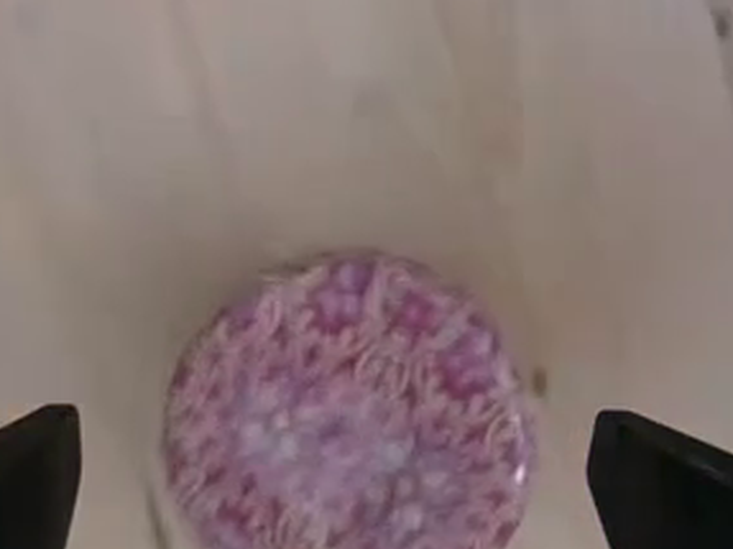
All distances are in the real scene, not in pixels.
line length pixel (621,261) to pixel (517,545):
63 mm
line length pixel (545,450) to pixel (680,420):
27 mm
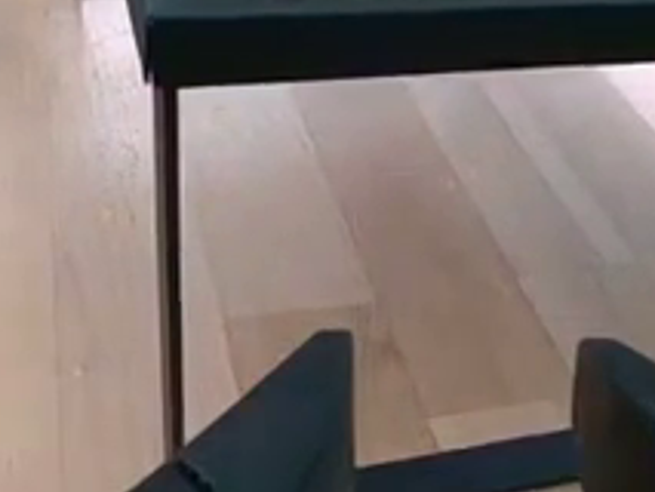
line length pixel (50,336) to pixel (416,216):
127 mm
line length pixel (601,127) to pixel (404,336):
155 mm
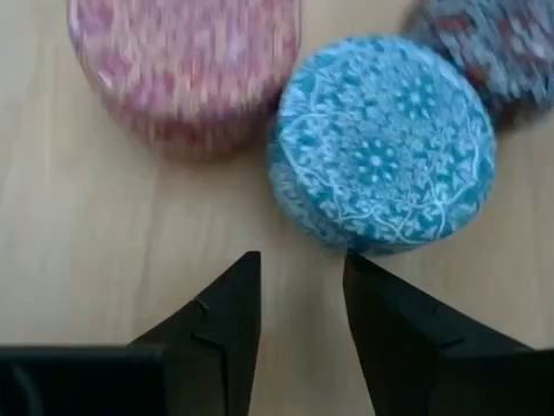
line length pixel (272,343) to pixel (68,224):
75 mm
line length pixel (184,217) to pixel (141,240):
15 mm
